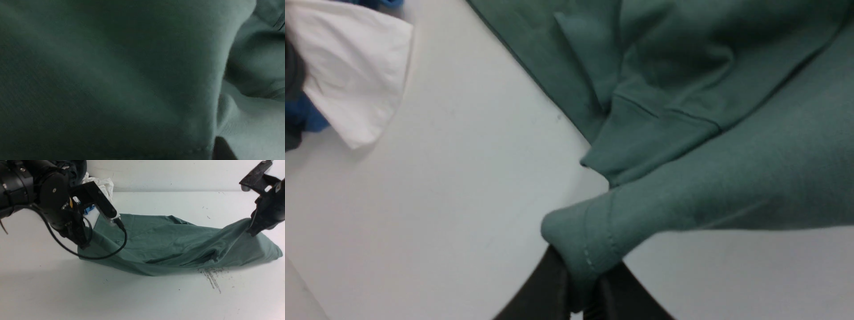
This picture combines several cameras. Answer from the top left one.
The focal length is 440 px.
Query: Has the spot at pixel <197, 139> got more than 5 cm of space between it and the camera? Answer yes or no.
Result: Yes.
Query: What is the depth separation between the spot at pixel <28, 124> and the spot at pixel <14, 0>, the farther of the two (cm)? Number only.
Result: 6.9
Query: Which is at a greater distance from the camera, the spot at pixel <282, 96> or the spot at pixel <29, 97>?
Result: spot at pixel <282, 96>
Query: Guess how far the spot at pixel <282, 79> is from the lens. Give it in cm. Number only.
Result: 31.7
